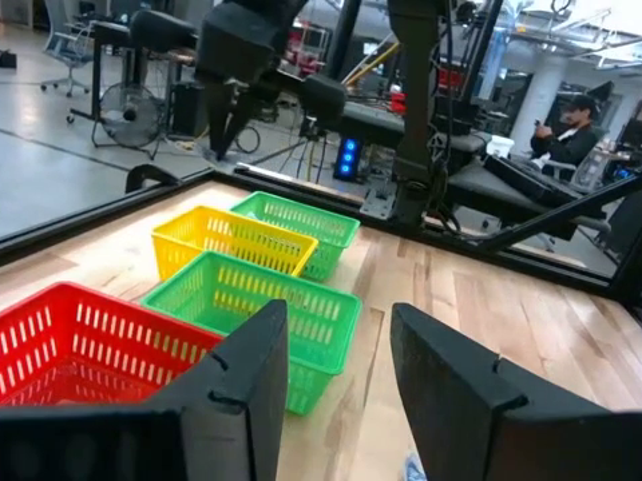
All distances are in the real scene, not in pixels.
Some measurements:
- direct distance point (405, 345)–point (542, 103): 453.2 cm
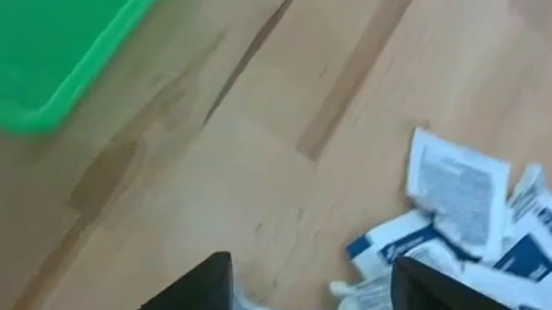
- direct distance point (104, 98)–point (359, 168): 8.5 cm
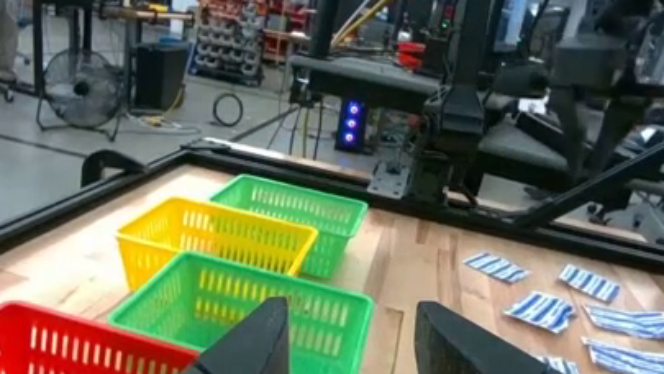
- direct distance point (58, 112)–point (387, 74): 292.0 cm
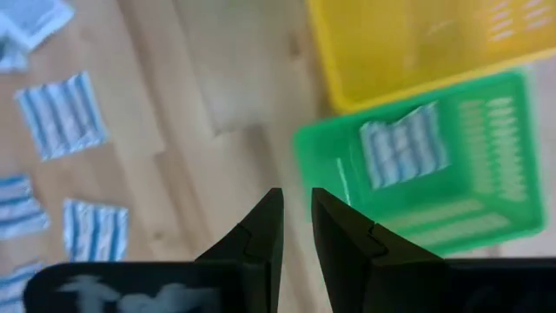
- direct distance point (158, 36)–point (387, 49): 18.7 cm
